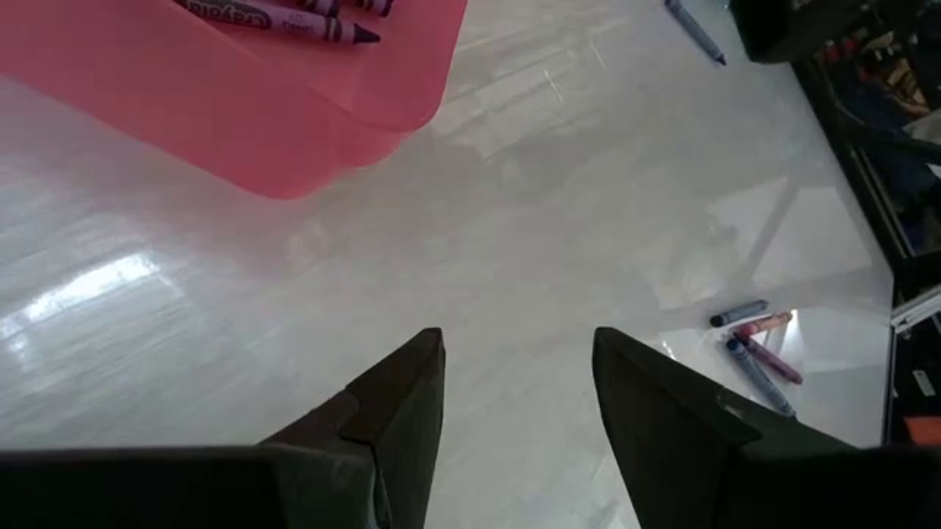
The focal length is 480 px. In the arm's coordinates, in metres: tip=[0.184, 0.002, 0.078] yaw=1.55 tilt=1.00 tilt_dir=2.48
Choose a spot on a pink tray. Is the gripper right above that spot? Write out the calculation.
Pink tray: pixel (280, 109)
Going straight down, the gripper lands at: (357, 388)
Gap right in the picture: about -0.054 m
Gap up in the picture: about 0.056 m
Picture right, in the arm's axes = (cos(yaw), sin(yaw)) = (cos(1.55), sin(1.55)) = (0.021, 1.000)
Picture up, in the arm's axes = (-sin(yaw), cos(yaw)) = (-1.000, 0.021)
Move = gap right * picture right + gap up * picture up = -0.054 * (0.021, 1.000) + 0.056 * (-1.000, 0.021) = (-0.057, -0.053) m
Goal = tip + move = (0.184, 0.002) + (-0.057, -0.053) = (0.127, -0.051) m
Length of the move = sqrt((-0.057)^2 + (-0.053)^2) = 0.078 m
Lined up (within 0.02 m)? 0.078 >= 0.02, so no
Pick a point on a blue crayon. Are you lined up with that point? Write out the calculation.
Blue crayon: pixel (759, 379)
Going straight down, the gripper lands at: (357, 388)
Gap right in the picture: about 0.327 m
Gap up in the picture: about 0.037 m
Picture right, in the arm's axes = (cos(yaw), sin(yaw)) = (cos(1.55), sin(1.55)) = (0.021, 1.000)
Picture up, in the arm's axes = (-sin(yaw), cos(yaw)) = (-1.000, 0.021)
Move = gap right * picture right + gap up * picture up = 0.327 * (0.021, 1.000) + 0.037 * (-1.000, 0.021) = (-0.030, 0.328) m
Goal = tip + move = (0.184, 0.002) + (-0.030, 0.328) = (0.154, 0.330) m
Length of the move = sqrt((-0.030)^2 + 0.328^2) = 0.329 m
Lined up (within 0.02 m)? 0.329 >= 0.02, so no
